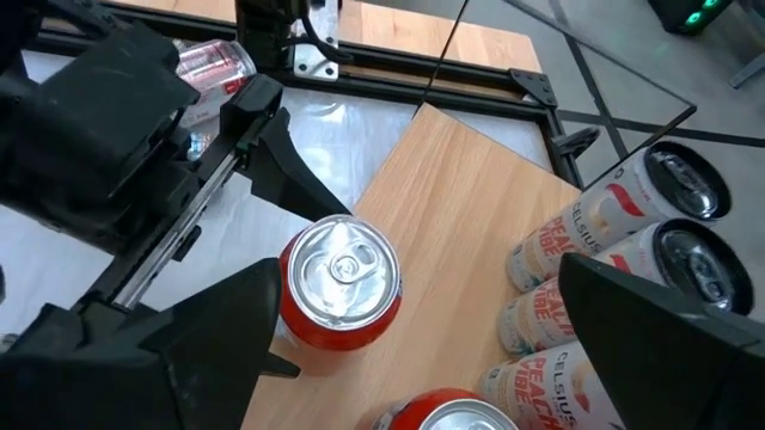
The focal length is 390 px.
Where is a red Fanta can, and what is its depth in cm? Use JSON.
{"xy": [341, 281], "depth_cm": 17.6}
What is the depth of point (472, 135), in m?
0.423
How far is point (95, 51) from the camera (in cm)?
12.6
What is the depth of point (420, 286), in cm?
31.6
